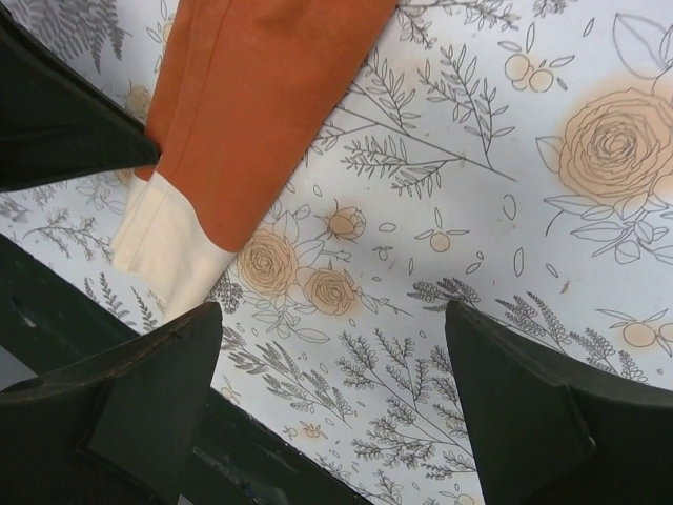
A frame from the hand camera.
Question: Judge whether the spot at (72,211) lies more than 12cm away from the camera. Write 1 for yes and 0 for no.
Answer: 1

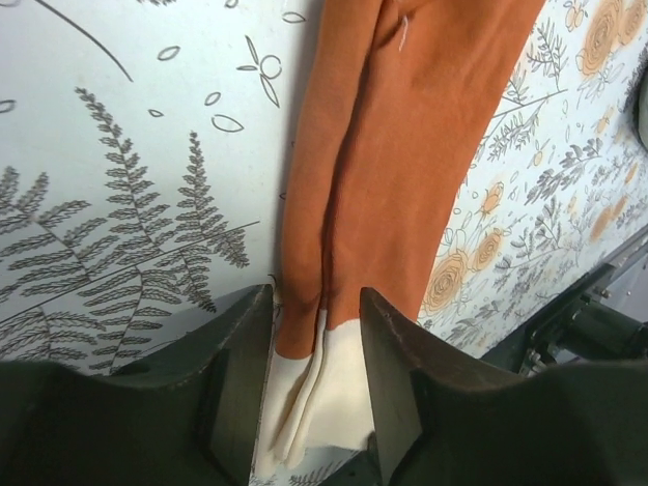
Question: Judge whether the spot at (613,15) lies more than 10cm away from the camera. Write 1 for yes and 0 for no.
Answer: 1

